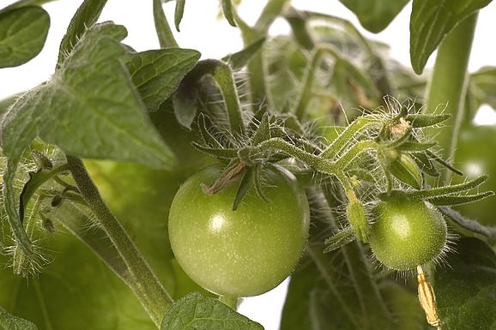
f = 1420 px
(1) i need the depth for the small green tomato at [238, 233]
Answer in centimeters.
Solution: 25.6 centimeters or so.
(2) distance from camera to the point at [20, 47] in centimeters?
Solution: Somewhere near 26.4 centimeters.
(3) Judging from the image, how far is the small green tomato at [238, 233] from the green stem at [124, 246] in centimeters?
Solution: They're about 2.8 centimeters apart.
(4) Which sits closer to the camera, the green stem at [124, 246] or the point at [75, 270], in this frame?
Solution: It's the green stem at [124, 246].
